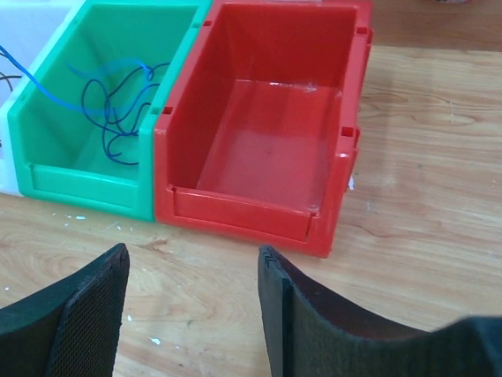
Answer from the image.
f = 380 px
[request] Does a 120 mm forward stroke of the gripper carry the fingertips past the white bin at 24,22?
[reply] no
[request] Going sideways, which direction moves the gripper toward the green bin at 123,29: right or left?
[reply] left
[request] Which direction, right or left, gets the green bin at 123,29 over to the red bin at 258,132?
[reply] right
